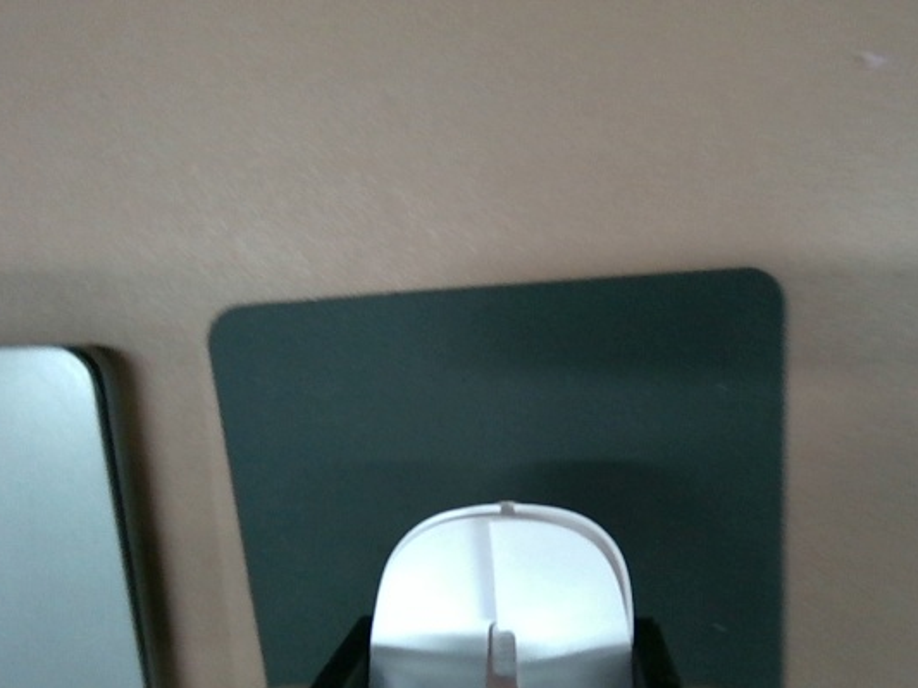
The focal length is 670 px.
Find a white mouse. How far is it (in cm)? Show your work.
Position in the image: (498, 638)
Edge pixels: (371, 665), (629, 665)
Apparent size = 629 - 371 = 258 px
Physical size ~ 5.4 cm
Distance = focal length * physical size / apparent size = 670 * 5.4 / 258 = 14.0 cm
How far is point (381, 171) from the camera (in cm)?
18.0
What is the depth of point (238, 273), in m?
0.185
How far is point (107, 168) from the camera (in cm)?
18.0
